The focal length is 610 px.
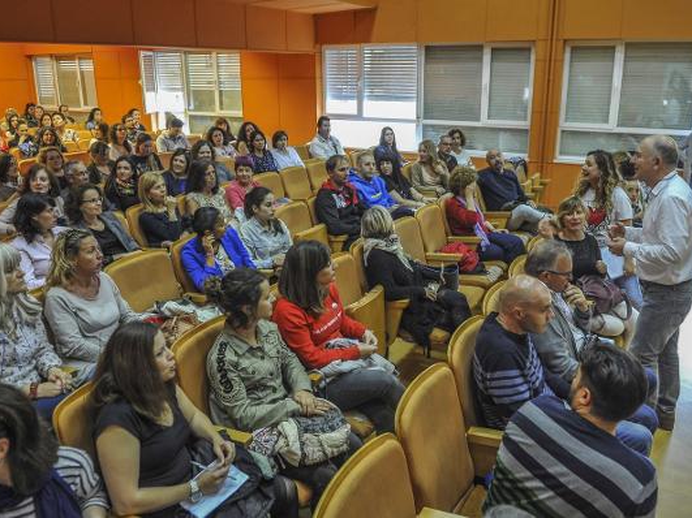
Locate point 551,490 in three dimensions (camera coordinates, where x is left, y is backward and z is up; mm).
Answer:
(-595, -1766, -668)

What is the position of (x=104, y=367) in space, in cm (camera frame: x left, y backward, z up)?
(82, -206, -37)

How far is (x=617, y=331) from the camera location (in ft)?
11.9

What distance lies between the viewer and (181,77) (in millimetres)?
13247

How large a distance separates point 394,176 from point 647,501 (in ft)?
17.9

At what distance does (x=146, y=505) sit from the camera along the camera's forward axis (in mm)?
1918

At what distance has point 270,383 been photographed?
2632 mm

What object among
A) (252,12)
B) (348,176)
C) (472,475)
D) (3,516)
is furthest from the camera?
(252,12)

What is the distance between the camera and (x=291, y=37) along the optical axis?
982 centimetres

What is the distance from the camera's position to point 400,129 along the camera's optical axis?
33.1 ft

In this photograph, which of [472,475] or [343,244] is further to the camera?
[343,244]

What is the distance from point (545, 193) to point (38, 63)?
13033 mm

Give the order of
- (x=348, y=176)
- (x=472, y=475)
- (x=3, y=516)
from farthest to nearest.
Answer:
(x=348, y=176) → (x=472, y=475) → (x=3, y=516)

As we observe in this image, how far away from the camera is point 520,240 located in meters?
5.35

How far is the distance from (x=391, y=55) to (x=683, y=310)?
24.7 feet

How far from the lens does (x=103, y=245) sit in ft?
13.7

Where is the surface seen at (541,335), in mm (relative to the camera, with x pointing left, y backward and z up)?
(-885, -2768, -345)

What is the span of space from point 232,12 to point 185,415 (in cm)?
787

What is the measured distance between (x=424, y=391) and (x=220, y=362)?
0.85 meters

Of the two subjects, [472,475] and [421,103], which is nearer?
[472,475]

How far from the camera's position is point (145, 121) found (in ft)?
44.5

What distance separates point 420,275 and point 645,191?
335 centimetres

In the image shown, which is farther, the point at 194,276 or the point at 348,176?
the point at 348,176
